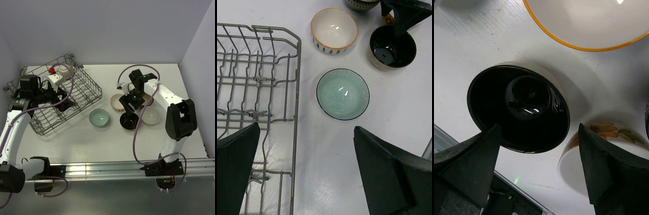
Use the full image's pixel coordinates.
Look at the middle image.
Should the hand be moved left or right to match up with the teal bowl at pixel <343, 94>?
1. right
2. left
1
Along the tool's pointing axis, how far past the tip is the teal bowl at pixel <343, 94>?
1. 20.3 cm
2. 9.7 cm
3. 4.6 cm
1
